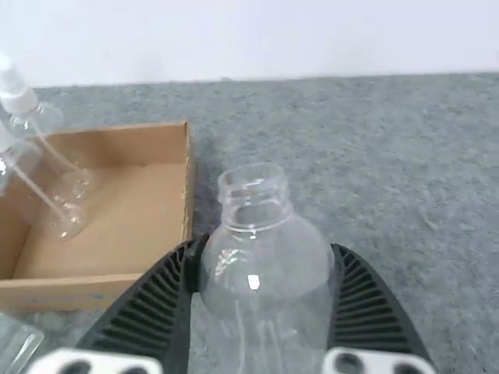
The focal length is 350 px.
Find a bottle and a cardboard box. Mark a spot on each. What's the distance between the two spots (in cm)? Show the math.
Bottle: pixel (267, 280), depth ≈ 10.9 cm
Cardboard box: pixel (139, 206), depth ≈ 34.8 cm
Gap across the image ≈ 12.1 cm
Depth gap = 34.8 - 10.9 = 23.9 cm
Straight-line distance = √(gap across the image² + depth gap²) = √(12.1² + 23.9²) = 26.8 cm
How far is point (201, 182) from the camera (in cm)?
36.9
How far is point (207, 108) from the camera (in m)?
0.449
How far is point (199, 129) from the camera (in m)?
0.423
